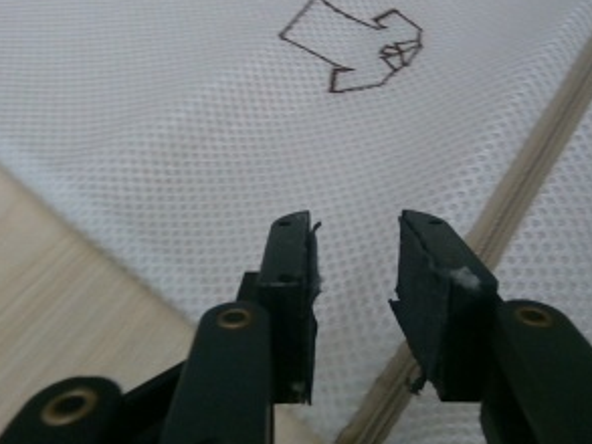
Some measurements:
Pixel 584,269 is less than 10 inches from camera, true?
Yes.
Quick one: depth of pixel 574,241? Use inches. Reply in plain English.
Relative to the camera, pixel 574,241 sits at a depth of 6.0 inches.
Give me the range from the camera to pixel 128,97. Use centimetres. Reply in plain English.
The range from the camera to pixel 128,97 is 20.0 centimetres.
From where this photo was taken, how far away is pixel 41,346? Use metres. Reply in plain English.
Seen from the camera, pixel 41,346 lies at a depth of 0.156 metres.
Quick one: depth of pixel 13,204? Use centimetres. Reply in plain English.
The estimated depth of pixel 13,204 from the camera is 18.1 centimetres.
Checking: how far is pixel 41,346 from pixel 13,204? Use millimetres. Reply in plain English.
The segment joining pixel 41,346 and pixel 13,204 has a length of 61 millimetres.
